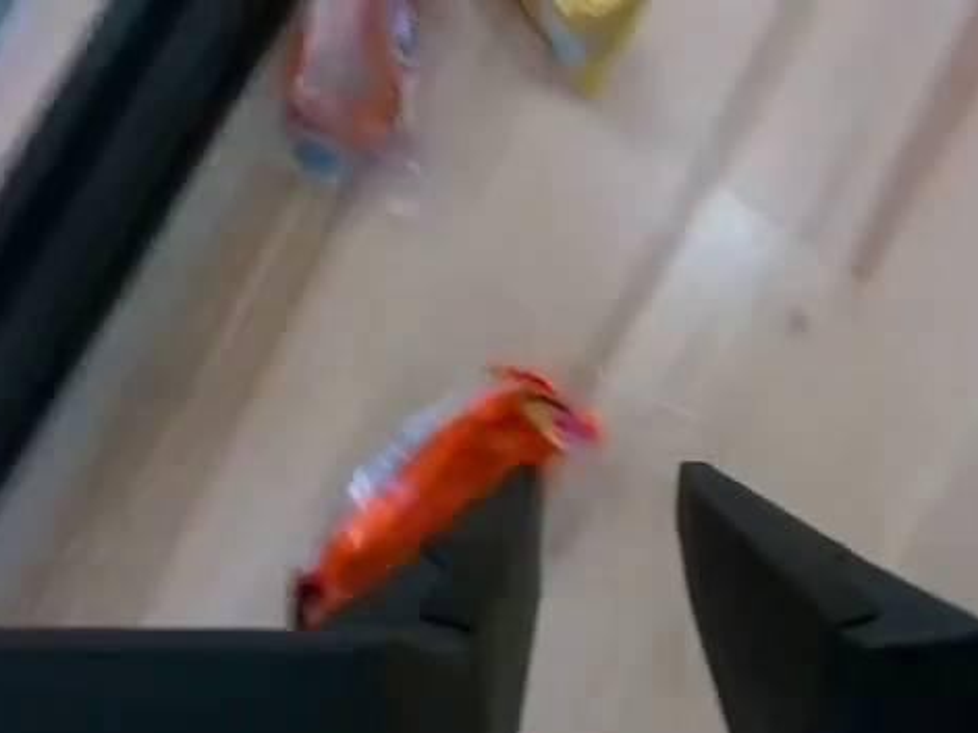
Query: How far is it, along the gripper's heading, from the fingertips to the orange-wrapped candy at pixel column 507, row 428, in cm?
Result: ~3.5 centimetres
Query: aim check on the orange-wrapped candy at pixel column 507, row 428, tolerance 4.5 centimetres
Result: Yes
